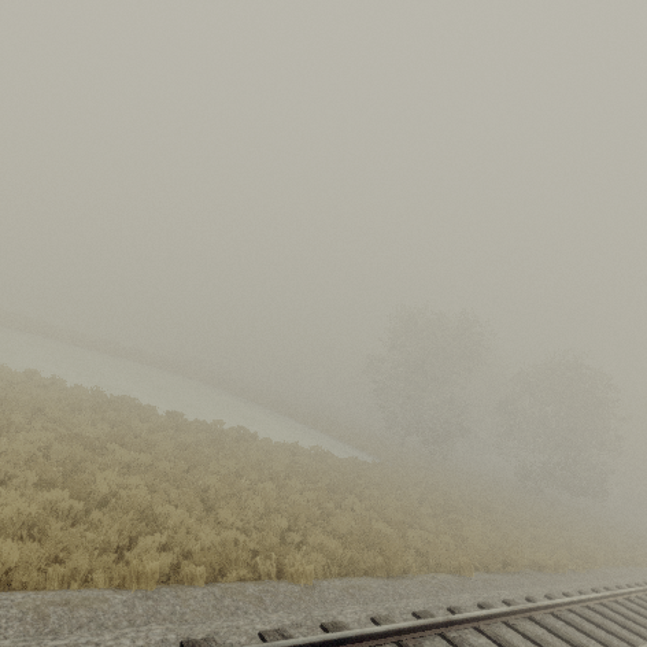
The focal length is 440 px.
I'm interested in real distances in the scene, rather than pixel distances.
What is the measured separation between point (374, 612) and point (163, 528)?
4202 millimetres

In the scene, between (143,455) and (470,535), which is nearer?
(143,455)

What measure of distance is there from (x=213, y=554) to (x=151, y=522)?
1.84 metres

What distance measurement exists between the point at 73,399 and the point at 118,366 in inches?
859

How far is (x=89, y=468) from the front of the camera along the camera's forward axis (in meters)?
9.73

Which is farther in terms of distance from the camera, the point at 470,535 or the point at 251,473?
the point at 470,535

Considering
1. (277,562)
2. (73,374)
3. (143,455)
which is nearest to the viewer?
(277,562)

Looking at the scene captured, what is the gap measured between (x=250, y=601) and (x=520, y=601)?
6.85 metres

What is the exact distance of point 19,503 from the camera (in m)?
6.26

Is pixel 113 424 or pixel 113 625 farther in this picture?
pixel 113 424

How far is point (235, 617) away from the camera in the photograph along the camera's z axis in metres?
5.58

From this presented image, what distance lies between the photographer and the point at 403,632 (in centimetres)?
628

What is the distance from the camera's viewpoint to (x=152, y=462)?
11898 mm

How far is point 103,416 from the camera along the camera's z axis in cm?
1503

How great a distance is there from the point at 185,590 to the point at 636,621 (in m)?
11.5

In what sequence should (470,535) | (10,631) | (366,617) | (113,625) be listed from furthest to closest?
(470,535) > (366,617) > (113,625) > (10,631)

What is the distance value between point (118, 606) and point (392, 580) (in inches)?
234

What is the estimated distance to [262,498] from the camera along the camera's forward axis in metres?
11.5
